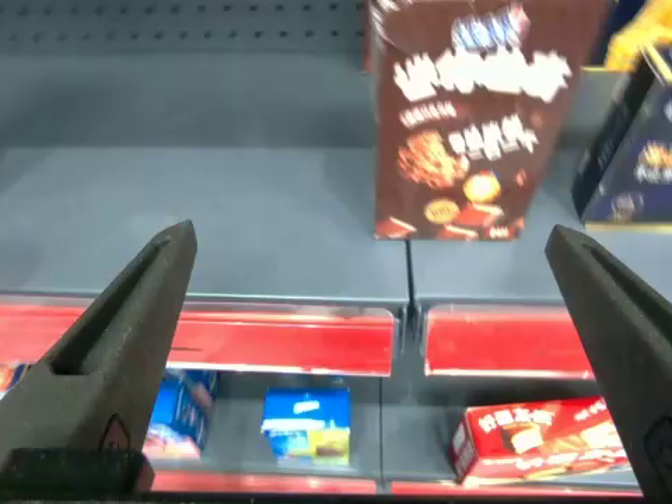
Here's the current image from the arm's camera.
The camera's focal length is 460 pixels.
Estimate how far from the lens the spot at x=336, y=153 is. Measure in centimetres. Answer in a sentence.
The spot at x=336, y=153 sits 35.2 centimetres from the camera.
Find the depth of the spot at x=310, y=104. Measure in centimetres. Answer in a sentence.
Looking through the camera, the spot at x=310, y=104 is about 39.2 centimetres away.
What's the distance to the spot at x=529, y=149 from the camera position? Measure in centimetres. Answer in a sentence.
Measured from the camera, the spot at x=529, y=149 is 23.2 centimetres away.
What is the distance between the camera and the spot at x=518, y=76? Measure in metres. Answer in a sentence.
Relative to the camera, the spot at x=518, y=76 sits at a depth of 0.201 metres.
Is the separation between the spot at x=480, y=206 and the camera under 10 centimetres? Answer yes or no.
no
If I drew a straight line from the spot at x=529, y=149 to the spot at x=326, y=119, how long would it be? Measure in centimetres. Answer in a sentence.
The distance of the spot at x=529, y=149 from the spot at x=326, y=119 is about 19.0 centimetres.
